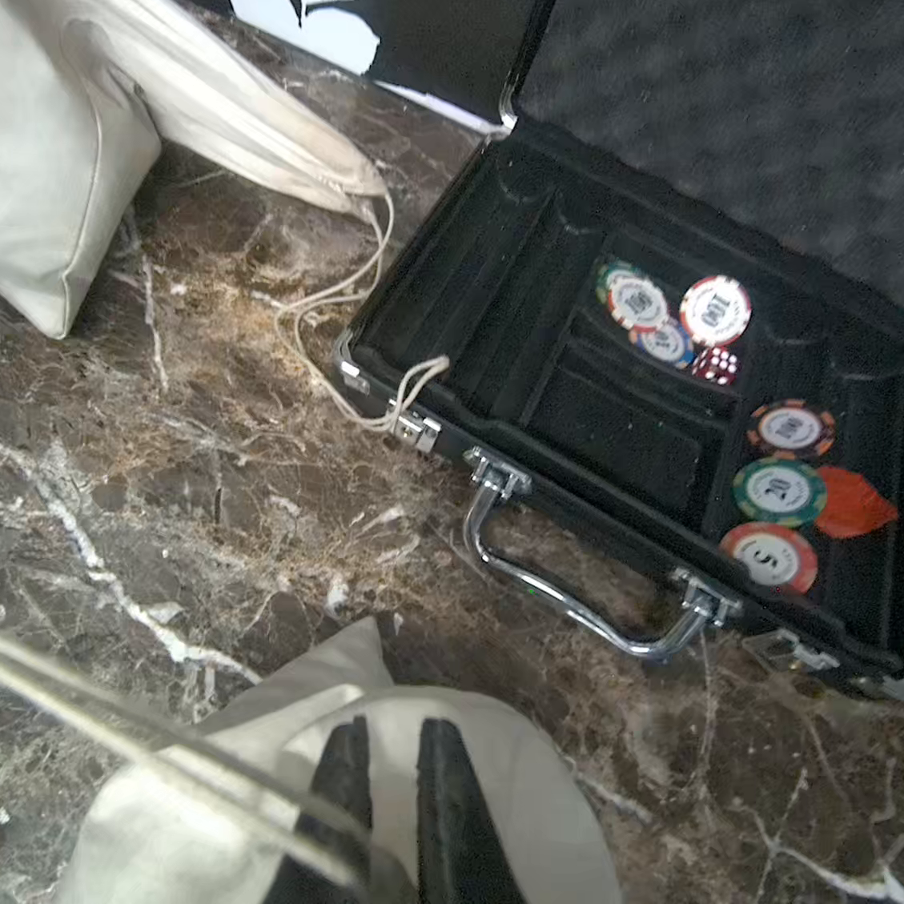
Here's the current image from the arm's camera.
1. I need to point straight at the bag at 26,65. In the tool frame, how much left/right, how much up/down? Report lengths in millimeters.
151 millimeters left / 117 millimeters up.
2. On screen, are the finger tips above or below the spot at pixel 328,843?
Above.
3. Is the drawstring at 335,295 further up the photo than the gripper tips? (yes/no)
Yes.
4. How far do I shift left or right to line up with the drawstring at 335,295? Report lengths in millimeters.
35 millimeters left.
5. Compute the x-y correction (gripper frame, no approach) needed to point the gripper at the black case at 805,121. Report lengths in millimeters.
225 millimeters right / 101 millimeters up.
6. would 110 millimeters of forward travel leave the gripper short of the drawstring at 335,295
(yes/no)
Yes.
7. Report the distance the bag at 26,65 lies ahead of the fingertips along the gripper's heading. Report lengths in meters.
Approx. 0.196 meters.
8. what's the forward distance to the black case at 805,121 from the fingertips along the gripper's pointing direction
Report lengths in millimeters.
Approx. 274 millimeters.
